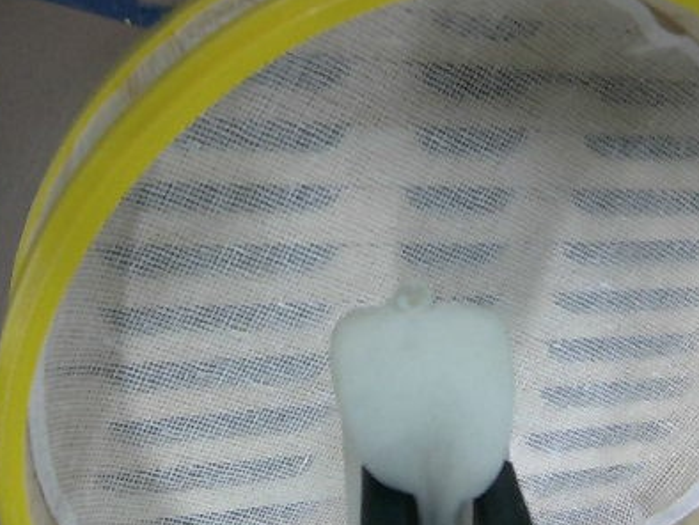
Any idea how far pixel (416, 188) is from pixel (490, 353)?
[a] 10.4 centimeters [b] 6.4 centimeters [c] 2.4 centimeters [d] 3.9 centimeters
b

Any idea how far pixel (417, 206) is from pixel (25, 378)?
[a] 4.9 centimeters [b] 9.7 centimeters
b

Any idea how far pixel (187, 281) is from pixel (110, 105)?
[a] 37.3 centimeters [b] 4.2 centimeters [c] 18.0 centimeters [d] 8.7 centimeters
b

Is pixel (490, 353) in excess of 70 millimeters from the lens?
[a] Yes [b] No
a

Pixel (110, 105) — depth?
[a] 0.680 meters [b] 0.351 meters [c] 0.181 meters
c

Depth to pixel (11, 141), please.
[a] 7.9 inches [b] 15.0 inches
a

